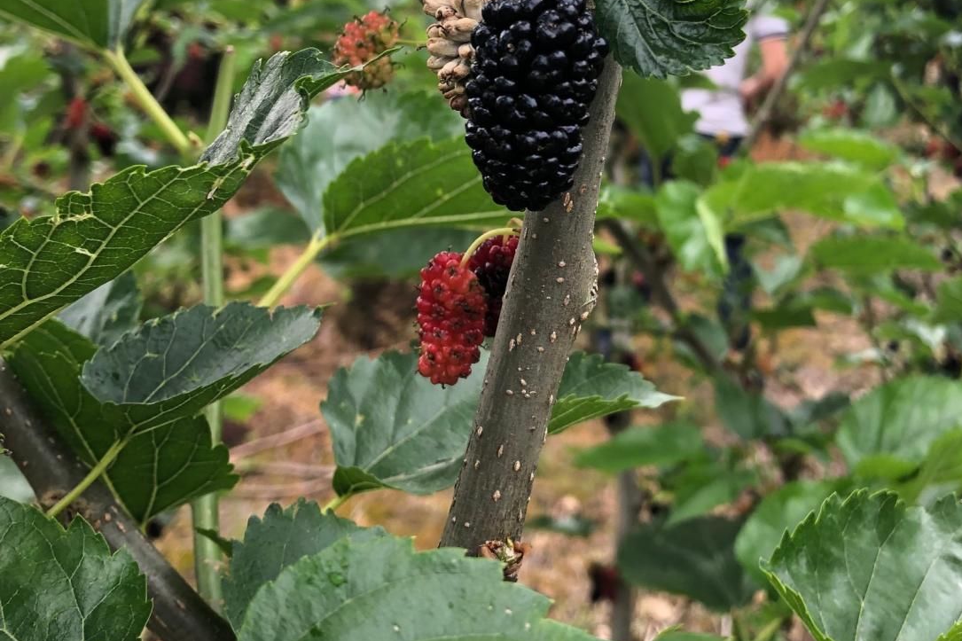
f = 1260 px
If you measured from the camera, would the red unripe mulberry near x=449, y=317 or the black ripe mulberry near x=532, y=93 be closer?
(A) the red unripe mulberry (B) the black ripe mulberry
B
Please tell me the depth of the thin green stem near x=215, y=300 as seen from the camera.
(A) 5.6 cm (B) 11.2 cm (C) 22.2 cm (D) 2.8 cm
C
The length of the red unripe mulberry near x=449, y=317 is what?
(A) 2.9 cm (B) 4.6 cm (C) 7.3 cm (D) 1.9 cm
D
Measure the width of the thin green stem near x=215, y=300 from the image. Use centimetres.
0.4 cm
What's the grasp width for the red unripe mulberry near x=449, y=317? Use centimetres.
1.0 cm
